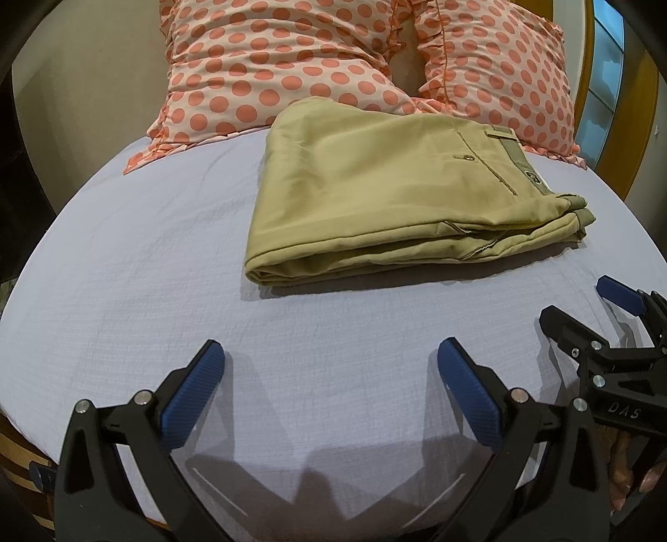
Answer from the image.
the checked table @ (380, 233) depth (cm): not in the image
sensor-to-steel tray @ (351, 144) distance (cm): no steel tray in this image
measured depth of the lavender bed sheet @ (137, 267) (cm): 15
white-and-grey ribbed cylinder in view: N
